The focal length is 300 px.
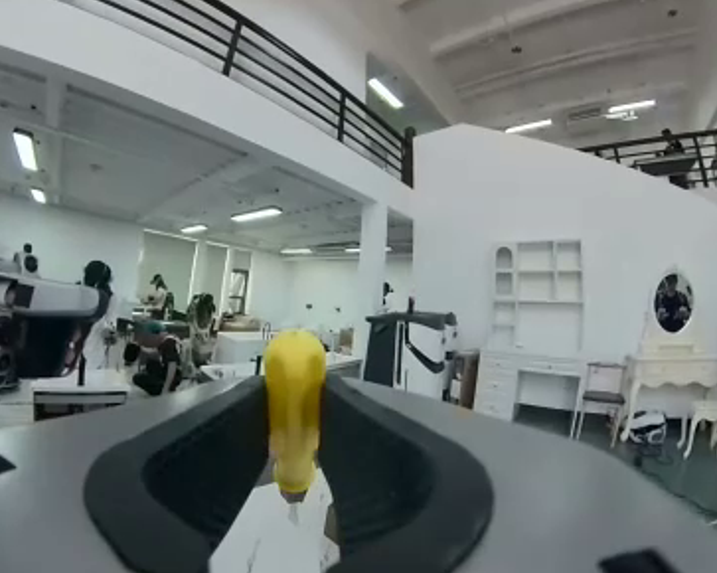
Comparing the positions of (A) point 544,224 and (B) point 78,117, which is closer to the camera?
(B) point 78,117

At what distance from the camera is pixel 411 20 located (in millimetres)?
4248

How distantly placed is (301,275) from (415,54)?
5942 millimetres

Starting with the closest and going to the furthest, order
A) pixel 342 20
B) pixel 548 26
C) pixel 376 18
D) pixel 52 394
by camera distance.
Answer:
pixel 52 394, pixel 342 20, pixel 376 18, pixel 548 26

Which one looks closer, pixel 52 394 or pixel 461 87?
pixel 52 394

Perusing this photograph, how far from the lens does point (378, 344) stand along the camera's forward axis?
2810 mm

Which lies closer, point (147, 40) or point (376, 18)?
point (147, 40)

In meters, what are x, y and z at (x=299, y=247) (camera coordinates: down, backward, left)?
(-0.928, -7.187, 1.439)

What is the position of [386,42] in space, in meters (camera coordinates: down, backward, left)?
(-3.633, -3.672, -0.578)

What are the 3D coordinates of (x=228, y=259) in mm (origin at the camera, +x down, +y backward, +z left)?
(-624, -7195, 3336)

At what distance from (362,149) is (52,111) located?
3450 millimetres

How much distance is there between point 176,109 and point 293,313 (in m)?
6.872

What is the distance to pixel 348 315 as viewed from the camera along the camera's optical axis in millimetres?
7379

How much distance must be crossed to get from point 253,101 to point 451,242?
279.5 centimetres

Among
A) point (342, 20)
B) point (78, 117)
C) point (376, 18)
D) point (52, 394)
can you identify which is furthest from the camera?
point (376, 18)

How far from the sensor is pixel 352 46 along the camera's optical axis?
328.3 centimetres

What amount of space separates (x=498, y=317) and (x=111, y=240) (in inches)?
285.17

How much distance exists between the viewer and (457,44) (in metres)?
4.566

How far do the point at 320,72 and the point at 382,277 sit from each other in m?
2.419

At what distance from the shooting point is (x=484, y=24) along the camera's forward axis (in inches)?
164.06

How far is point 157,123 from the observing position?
1.991 metres

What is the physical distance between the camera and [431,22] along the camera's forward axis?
14.020 feet

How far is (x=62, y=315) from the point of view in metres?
0.168
